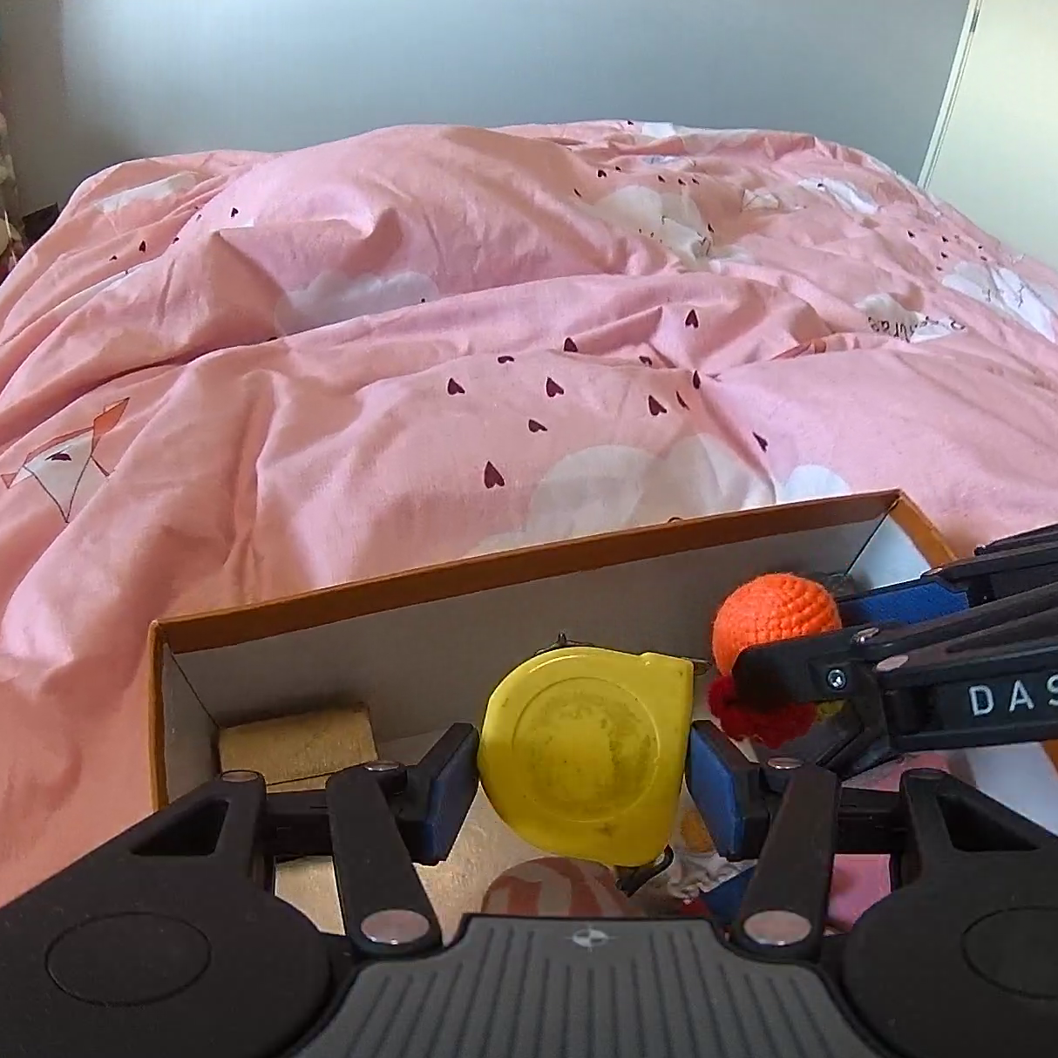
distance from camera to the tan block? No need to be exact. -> Around 206 millimetres.
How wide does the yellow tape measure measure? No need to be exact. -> Around 47 millimetres.
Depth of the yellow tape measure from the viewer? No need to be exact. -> Around 143 millimetres.
